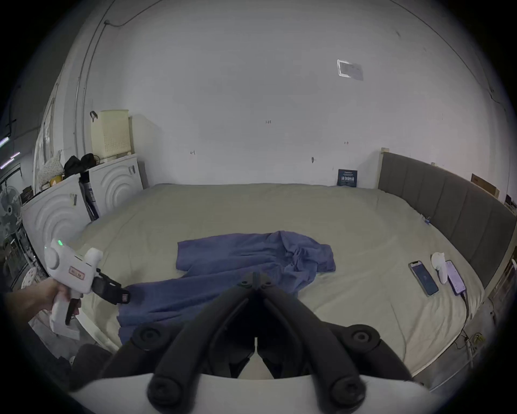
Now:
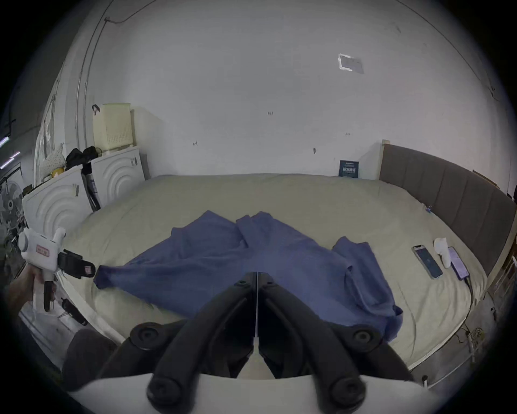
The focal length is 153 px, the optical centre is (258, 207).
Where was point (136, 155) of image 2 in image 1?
[133, 163]
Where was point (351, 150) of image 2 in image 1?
[349, 158]
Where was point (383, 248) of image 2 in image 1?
[379, 265]
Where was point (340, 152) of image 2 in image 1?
[338, 161]
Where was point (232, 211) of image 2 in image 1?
[231, 223]
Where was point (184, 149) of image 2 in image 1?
[182, 157]
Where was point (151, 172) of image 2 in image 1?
[149, 181]
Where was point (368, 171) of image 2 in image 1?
[367, 180]
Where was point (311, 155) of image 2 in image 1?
[309, 165]
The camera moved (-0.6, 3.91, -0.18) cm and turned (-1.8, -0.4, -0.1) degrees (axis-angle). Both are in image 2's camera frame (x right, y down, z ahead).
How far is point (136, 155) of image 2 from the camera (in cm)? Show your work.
In image 1: (133, 163)
Lens distortion: too large to triangulate
Depth by eye ≈ 107.5 cm
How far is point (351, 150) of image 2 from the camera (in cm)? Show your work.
In image 1: (349, 158)
Lens distortion: too large to triangulate
Depth by eye ≈ 102.6 cm
